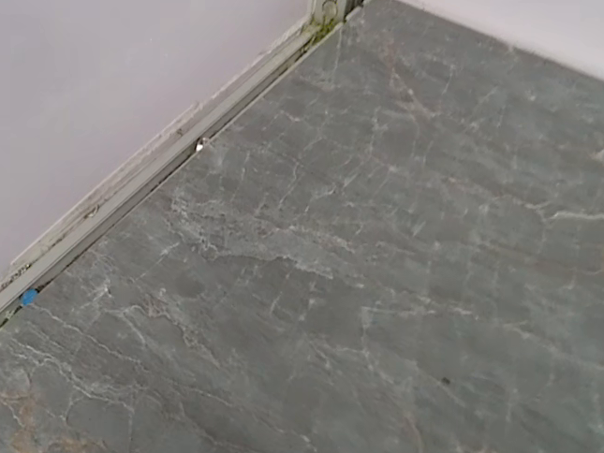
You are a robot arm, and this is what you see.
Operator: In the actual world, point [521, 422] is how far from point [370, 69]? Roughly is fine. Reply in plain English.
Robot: The 3D distance between point [521, 422] and point [370, 69] comes to 248mm.
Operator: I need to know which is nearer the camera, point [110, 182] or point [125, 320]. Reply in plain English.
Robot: Of point [110, 182] and point [125, 320], the one in front from the camera's view is point [125, 320].
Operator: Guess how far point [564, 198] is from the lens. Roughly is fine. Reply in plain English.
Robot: In camera coordinates, point [564, 198] has a depth of 395mm.
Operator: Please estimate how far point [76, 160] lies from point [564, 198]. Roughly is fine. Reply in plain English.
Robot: The estimated distance from point [564, 198] to point [76, 160] is 282mm.
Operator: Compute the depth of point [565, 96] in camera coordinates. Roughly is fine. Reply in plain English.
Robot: Along the camera's viewing axis, point [565, 96] is 460mm out.
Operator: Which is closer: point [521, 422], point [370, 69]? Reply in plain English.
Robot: In this photo, of point [521, 422] and point [370, 69], the one closer to the camera is point [521, 422].
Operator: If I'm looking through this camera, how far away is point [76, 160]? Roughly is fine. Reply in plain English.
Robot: Point [76, 160] lies at roughly 347mm from the camera.
